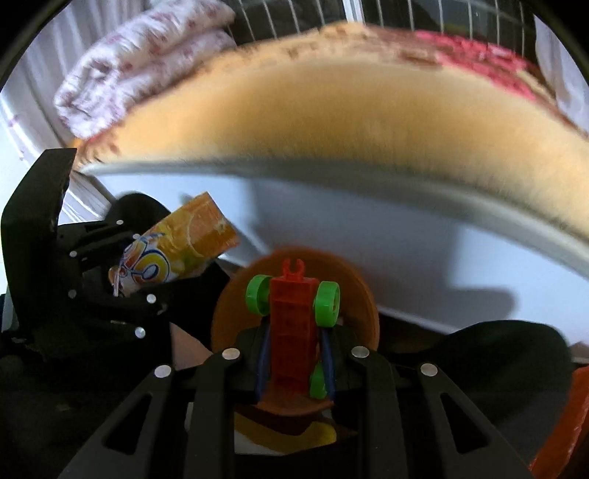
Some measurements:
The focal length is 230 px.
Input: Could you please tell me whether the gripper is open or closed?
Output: Closed around an object
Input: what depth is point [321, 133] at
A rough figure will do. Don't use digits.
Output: Thirteen centimetres
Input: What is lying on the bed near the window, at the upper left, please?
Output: A folded floral blanket
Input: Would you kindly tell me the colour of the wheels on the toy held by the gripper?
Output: The toy's wheels are green.
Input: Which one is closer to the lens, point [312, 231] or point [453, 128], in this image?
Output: Point [453, 128]
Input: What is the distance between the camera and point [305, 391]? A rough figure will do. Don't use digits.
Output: Ten centimetres
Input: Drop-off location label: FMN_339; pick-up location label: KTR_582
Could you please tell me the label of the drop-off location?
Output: The drop-off location label is FMN_339.
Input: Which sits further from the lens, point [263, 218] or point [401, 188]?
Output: Point [263, 218]
